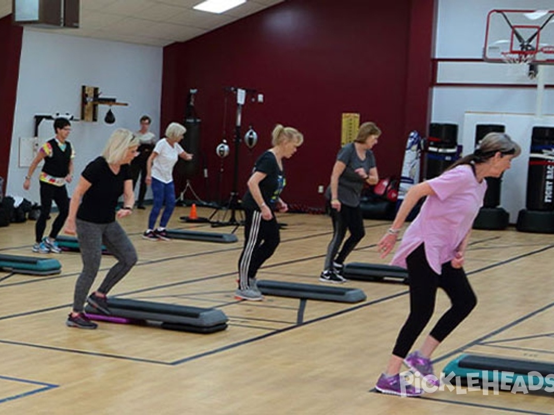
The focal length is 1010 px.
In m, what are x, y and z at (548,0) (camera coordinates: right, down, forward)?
(4.45, -3.41, 16.55)

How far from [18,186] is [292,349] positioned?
33.4 feet

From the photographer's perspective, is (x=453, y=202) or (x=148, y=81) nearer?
(x=453, y=202)

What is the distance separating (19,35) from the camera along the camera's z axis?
1500 cm

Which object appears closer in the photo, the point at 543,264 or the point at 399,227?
the point at 399,227

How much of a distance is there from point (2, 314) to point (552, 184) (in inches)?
410

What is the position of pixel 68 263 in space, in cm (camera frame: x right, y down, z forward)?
(-215, 58, 1038)

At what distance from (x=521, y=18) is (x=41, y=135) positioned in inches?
313

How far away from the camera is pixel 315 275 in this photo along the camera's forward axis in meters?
10.2

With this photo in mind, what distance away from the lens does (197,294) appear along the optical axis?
8748mm

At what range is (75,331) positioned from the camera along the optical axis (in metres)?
6.95

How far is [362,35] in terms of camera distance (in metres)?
17.8

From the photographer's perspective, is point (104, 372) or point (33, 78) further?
point (33, 78)

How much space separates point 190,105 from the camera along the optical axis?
18651mm

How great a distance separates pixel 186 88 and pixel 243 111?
4.34 ft

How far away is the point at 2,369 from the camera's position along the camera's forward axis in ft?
19.0

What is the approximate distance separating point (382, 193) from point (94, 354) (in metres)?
11.3

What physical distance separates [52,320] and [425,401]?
312 centimetres

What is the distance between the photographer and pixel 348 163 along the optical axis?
9.30 m

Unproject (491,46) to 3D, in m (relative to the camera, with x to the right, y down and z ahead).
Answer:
(3.38, -2.54, 15.83)

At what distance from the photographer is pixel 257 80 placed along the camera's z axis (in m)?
18.7

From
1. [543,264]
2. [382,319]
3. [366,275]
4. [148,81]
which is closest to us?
[382,319]

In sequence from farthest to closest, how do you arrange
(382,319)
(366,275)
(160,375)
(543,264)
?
1. (543,264)
2. (366,275)
3. (382,319)
4. (160,375)
